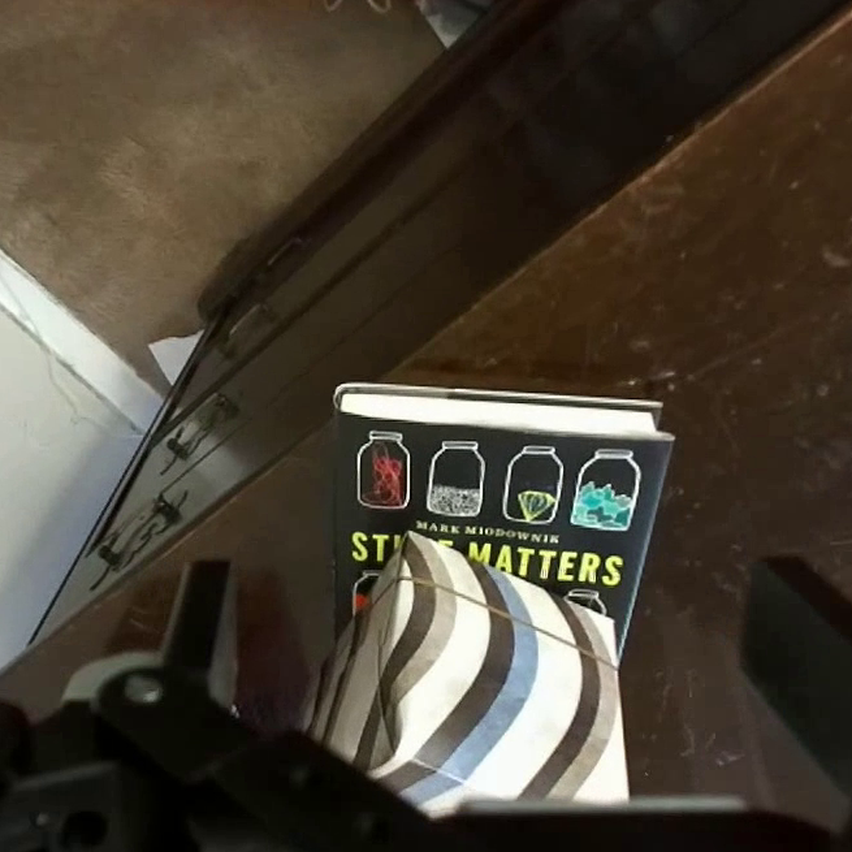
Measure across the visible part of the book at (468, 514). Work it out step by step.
Actual span ≈ 14.5 cm
Edges: (335, 505), (651, 527)
Span in pixels = √((651 − 335)² + (527 − 505)²) = 317 px
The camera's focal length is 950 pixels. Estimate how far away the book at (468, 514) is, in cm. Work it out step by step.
Depth = focal length × actual span ÷ span in pixels = 950 × 14.5 ÷ 317 = 43.5 cm
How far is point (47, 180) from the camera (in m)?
1.283
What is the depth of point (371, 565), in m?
0.472
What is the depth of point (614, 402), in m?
0.415
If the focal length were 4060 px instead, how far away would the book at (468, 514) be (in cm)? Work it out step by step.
Depth = focal length × actual span ÷ span in pixels = 4060 × 14.5 ÷ 317 = 185.7 cm
